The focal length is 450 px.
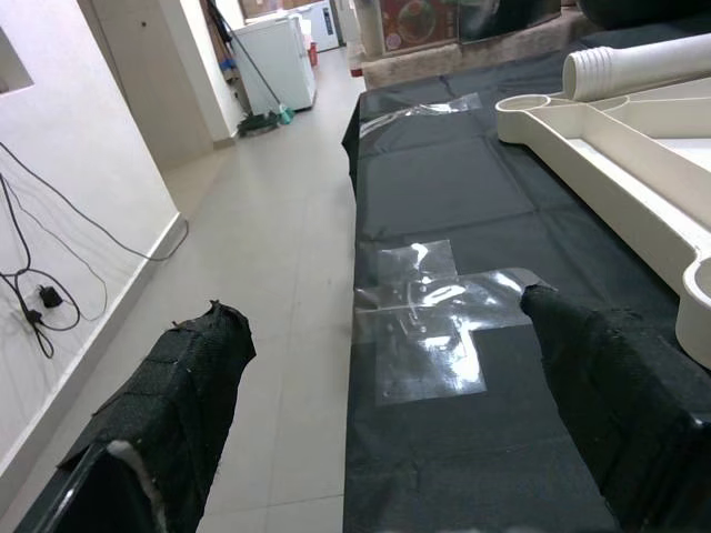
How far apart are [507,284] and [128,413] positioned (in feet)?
0.79

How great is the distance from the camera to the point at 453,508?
0.552ft

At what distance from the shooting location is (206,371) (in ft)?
0.26

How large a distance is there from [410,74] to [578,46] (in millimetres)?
397

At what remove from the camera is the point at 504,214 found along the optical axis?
13.33 inches

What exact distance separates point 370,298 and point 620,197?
168 millimetres

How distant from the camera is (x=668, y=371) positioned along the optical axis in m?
0.06

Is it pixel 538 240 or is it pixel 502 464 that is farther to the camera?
pixel 538 240

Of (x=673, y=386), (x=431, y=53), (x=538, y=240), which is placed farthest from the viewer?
(x=431, y=53)

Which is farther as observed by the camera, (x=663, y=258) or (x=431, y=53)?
(x=431, y=53)

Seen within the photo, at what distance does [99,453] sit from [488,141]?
18.56 inches

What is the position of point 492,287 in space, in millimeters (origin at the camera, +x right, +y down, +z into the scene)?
(79, 11, 271)

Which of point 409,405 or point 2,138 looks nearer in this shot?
point 409,405

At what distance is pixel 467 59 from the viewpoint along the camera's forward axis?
40.47 inches

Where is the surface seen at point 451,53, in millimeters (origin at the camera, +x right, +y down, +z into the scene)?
(205, -489, 1023)

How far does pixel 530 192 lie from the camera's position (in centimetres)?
36.1

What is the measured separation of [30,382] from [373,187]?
3.882 ft

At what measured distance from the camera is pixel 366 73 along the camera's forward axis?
1.04 meters

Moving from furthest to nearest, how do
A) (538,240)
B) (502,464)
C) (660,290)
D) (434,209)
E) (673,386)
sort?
1. (434,209)
2. (538,240)
3. (660,290)
4. (502,464)
5. (673,386)

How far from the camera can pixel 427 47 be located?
1.05m

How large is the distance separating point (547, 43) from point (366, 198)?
83.9cm

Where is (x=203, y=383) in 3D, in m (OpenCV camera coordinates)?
(-0.027, 0.020, 0.077)

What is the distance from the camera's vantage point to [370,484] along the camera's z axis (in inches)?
7.22
